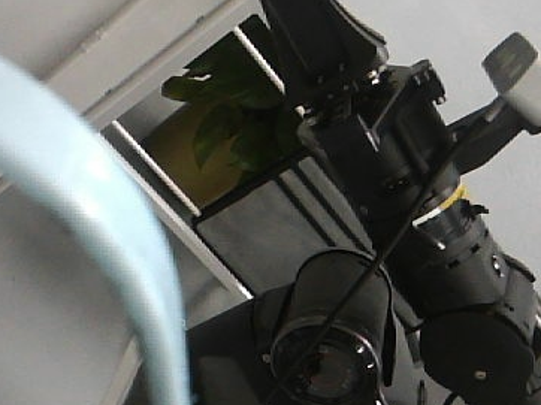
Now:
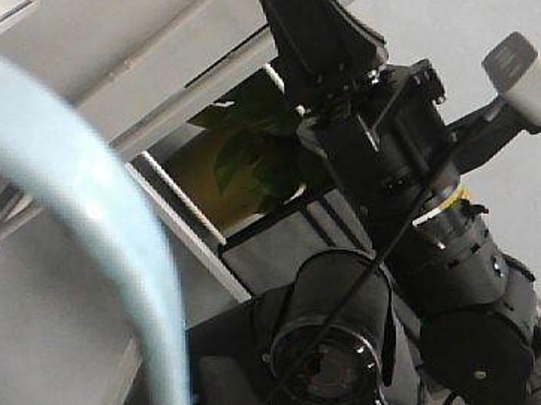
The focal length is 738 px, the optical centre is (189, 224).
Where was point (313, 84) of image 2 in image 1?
moved
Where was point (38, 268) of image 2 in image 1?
[11, 245]
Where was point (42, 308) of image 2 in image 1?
[16, 285]
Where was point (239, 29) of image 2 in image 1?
out of view
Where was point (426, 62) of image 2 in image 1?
moved
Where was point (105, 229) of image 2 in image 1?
moved
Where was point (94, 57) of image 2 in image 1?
[65, 27]
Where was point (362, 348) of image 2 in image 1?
moved
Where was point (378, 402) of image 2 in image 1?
moved
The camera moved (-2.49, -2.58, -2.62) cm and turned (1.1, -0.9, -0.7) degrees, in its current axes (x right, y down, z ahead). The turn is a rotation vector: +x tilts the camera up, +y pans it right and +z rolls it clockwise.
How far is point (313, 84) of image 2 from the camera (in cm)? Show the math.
Match in image 1: it moved, so can't triangulate
Depth: about 38.8 cm
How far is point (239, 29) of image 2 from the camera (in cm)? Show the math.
Match in image 1: out of view, so can't triangulate
Depth: about 140.9 cm
